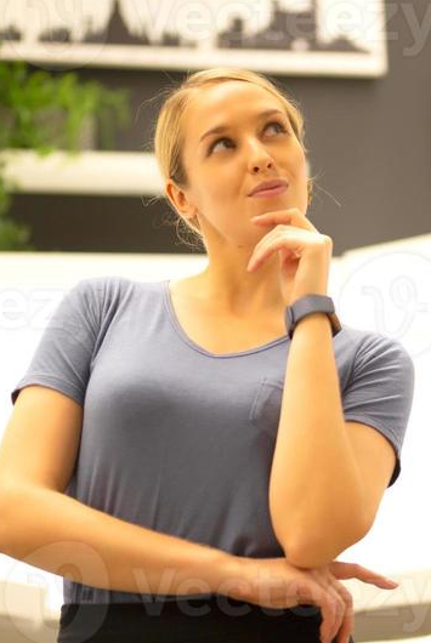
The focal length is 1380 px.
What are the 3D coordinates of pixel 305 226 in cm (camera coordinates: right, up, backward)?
(8, 8, -119)

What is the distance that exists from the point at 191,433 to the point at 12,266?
45.6 inches

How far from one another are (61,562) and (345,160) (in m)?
1.97

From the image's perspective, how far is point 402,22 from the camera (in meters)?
3.03

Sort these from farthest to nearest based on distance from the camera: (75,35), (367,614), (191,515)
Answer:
(75,35) > (367,614) > (191,515)

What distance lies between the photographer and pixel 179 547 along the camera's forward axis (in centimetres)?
104

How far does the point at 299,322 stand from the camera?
110cm

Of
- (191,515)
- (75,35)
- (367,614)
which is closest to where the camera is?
(191,515)

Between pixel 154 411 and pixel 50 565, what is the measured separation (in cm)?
14

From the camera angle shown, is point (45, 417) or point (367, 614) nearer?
point (45, 417)

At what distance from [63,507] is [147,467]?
72mm

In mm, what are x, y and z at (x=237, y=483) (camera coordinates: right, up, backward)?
(17, -126, -1078)

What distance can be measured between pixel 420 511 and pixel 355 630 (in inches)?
10.3

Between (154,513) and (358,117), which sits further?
(358,117)

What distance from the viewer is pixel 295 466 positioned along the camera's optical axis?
40.6 inches

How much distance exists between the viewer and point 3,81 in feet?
8.91

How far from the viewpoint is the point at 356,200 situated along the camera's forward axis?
291 centimetres

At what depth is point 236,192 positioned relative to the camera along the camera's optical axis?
1.21 metres

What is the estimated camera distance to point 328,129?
2942mm

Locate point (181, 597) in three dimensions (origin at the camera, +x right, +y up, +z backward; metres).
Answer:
(-0.03, -0.21, -1.03)

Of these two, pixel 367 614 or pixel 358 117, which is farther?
pixel 358 117

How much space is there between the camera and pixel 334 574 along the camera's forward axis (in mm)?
1118

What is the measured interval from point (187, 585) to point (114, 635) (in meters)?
0.07
